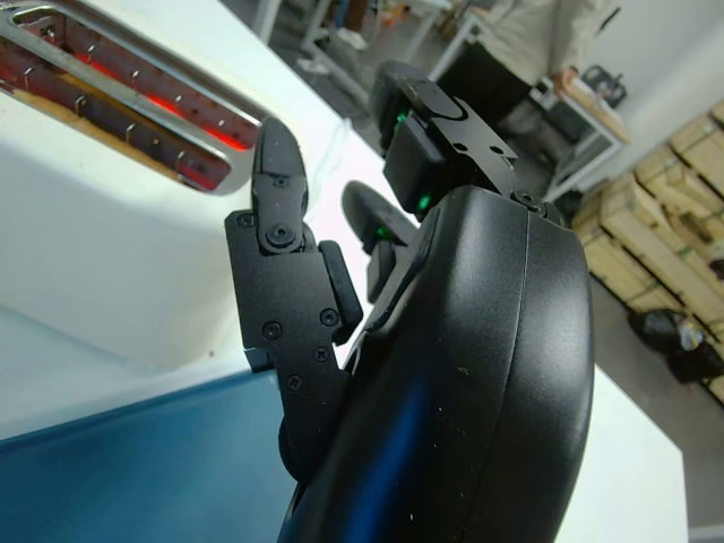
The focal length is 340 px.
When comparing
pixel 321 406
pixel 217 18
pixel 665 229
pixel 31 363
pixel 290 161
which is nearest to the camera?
pixel 321 406

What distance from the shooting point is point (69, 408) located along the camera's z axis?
20.3 centimetres

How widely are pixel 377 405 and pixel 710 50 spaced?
4319mm

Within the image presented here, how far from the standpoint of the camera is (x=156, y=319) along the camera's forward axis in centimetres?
18.6

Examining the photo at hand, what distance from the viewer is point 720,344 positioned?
2.326 m

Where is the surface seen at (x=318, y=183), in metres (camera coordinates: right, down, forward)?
(-0.044, -0.106, 0.436)

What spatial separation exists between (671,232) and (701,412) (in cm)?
129.8

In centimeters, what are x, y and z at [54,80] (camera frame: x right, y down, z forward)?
(-14.3, -9.0, 16.0)

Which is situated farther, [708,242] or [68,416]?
[708,242]

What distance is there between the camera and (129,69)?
19.1 centimetres

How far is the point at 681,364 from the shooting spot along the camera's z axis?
93.13 inches

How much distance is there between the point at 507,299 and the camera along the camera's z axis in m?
0.066

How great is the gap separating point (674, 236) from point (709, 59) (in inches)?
67.89

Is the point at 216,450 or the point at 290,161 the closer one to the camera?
the point at 290,161

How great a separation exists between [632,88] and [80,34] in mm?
4291

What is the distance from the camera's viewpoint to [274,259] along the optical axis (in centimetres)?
8.2

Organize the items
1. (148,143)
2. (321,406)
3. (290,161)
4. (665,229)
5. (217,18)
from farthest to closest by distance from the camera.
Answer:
1. (665,229)
2. (217,18)
3. (148,143)
4. (290,161)
5. (321,406)

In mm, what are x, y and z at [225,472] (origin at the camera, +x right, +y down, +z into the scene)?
(-83, 134, 222)

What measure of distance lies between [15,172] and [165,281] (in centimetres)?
6.7

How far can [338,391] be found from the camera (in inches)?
2.82

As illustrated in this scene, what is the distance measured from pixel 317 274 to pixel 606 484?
50.3 cm

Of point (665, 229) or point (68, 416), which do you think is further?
point (665, 229)

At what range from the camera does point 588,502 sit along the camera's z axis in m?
0.364
